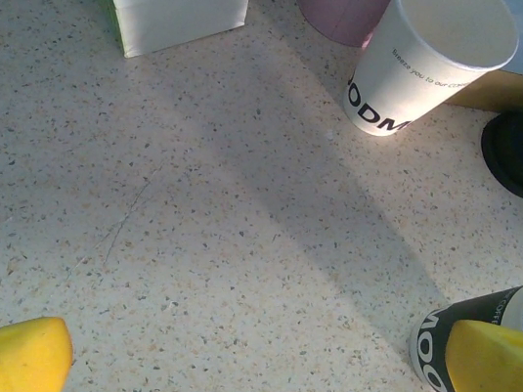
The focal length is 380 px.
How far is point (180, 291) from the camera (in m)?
0.257
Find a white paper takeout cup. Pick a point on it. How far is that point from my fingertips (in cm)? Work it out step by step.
Where the fingertips would meet: pixel (257, 340), depth ~ 9.3 cm
White paper takeout cup: pixel (428, 55), depth ~ 23.0 cm
Ahead = object depth - fingertip depth = 23.0 - 9.3 = 13.7 cm
Right of the fingertips ~ 10.6 cm
Down from the fingertips ~ -12.3 cm
Distance = sqrt(ahead**2 + right**2 + down**2) = sqrt(13.7**2 + 10.6**2 + (-12.3)**2) = 21.2 cm
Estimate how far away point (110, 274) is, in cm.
25.1
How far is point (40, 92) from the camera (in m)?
0.282
